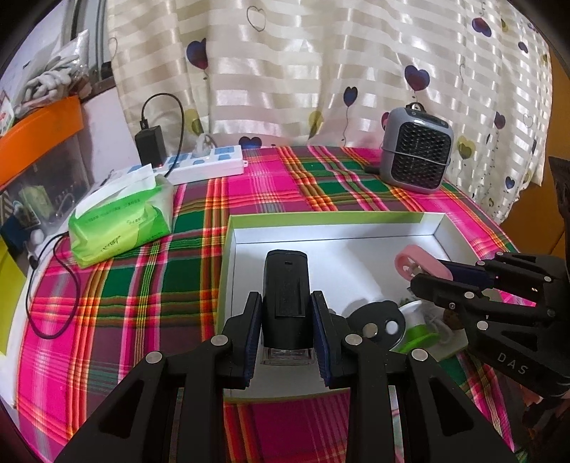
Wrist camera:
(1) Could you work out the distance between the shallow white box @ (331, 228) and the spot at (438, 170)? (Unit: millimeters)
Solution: 230 mm.
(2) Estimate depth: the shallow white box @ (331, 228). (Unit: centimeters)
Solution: 20.8 cm.
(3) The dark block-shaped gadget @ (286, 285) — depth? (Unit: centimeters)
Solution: 11.7 cm.
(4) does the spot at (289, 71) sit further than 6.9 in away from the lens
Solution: Yes.
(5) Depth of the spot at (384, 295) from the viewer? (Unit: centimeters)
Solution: 17.3 cm.
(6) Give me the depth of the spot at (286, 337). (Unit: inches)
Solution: 3.9 in.
